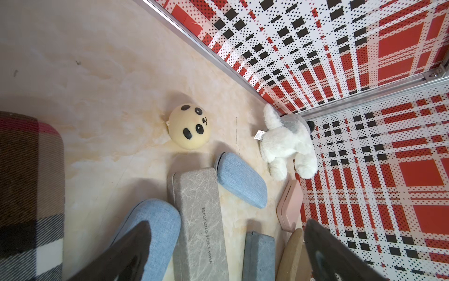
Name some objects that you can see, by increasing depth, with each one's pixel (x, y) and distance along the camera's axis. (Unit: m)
1. gray marble glasses case: [199, 253], 0.198 m
2. yellow panda squishy ball: [189, 125], 0.222 m
3. blue fabric glasses case: [234, 175], 0.281 m
4. blue fabric glasses case: [259, 264], 0.283 m
5. tan case: [295, 265], 0.363 m
6. white plush dog: [287, 135], 0.376 m
7. pink glasses case: [288, 210], 0.432 m

